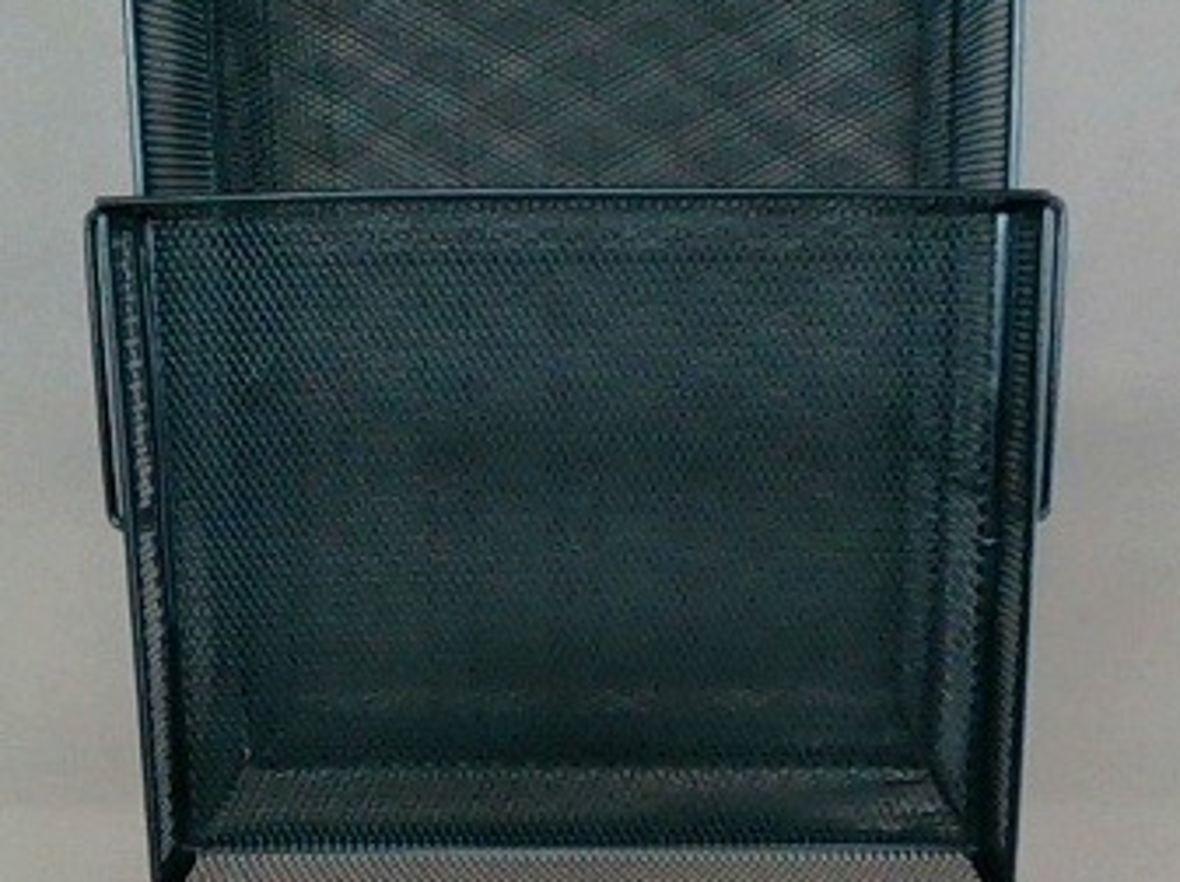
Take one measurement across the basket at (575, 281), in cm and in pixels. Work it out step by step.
Physical size ≈ 26.4 cm
Opposite edges: (96, 332), (1055, 332)
Apparent size = 1055 - 96 = 959 px
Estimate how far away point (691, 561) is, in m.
0.52
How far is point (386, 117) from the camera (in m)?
0.49
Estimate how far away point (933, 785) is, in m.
0.45
